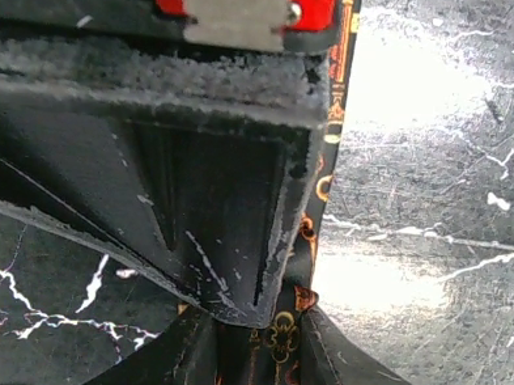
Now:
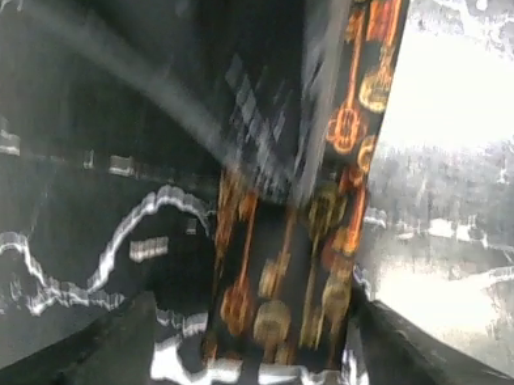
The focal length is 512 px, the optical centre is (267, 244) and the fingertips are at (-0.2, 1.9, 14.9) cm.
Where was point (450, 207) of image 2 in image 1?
[418, 208]
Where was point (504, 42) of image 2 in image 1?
[458, 54]
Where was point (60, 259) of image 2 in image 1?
[46, 286]
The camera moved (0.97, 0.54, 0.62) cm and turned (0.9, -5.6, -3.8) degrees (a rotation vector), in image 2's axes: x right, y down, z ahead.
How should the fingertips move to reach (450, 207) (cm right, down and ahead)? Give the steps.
Same point in image 1: (418, 208)
Lens distortion: small
Without the rotation = (418, 208) rotated by (-0.9, 5.6, 3.8) degrees = (476, 227)
Disparity in x = 476 - 450 = 26 px
Pixels from centre = 476 - 267 = 209 px
Depth = (focal length · move right - pixels from centre · move ahead) / disparity = (512 · 0.97 - 209 · 0.62) / 26 = (496.64 - 129.58) / 26 = 367.06 / 26 = 14.1 cm
Right of the camera = (x - centre x) · depth / focal length = (450 - 267) · 14.1 / 512 = 5.0 cm
Down from the camera = (y - centre y) · depth / focal length = (207 - 244) · 14.1 / 512 = -1.0 cm
From the fingertips = (right, down, depth) - fingertips = (5.0, -1.0, 14.1) - (-0.2, 1.9, 14.9) = (5.2, -2.9, -0.8) cm
Is that point where the fingertips would close? no
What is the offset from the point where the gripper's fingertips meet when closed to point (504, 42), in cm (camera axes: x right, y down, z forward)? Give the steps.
Same point in image 1: (458, 54)
Lens distortion: small
Without the rotation = (458, 54) rotated by (-0.9, 5.6, 3.8) degrees = (529, 70)
Disparity in y = 70 - 42 = 28 px
Pixels from centre = 70 - 244 = -174 px
Depth = (focal length · move down - pixels from centre · move ahead) / disparity = (512 · 0.54 - (-174) · 0.62) / 28 = (276.48 - (-107.88)) / 28 = 384.36 / 28 = 13.7 cm
Right of the camera = (x - centre x) · depth / focal length = (504 - 267) · 13.7 / 512 = 6.3 cm
Down from the camera = (y - centre y) · depth / focal length = (42 - 244) · 13.7 / 512 = -5.4 cm
From the fingertips = (right, down, depth) - fingertips = (6.3, -5.4, 13.7) - (-0.2, 1.9, 14.9) = (6.5, -7.3, -1.2) cm
Is that point where the fingertips would close? no
